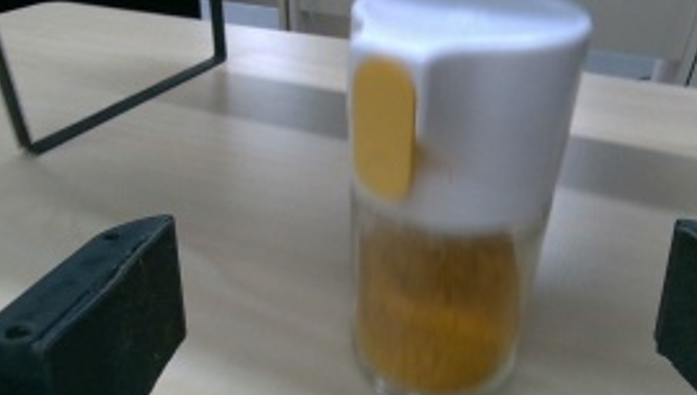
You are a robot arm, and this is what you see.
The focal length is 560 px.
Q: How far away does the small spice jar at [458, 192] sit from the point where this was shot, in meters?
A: About 0.112 m from the camera.
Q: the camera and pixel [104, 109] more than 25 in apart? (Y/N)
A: N
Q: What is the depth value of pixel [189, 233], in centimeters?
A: Somewhere near 23.3 cm.
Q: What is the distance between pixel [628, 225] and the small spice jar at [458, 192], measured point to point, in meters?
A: That's roughly 0.161 m.
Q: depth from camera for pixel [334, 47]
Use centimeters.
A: Depth: 44.1 cm.
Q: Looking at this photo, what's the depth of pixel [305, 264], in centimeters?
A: 21.7 cm from the camera.
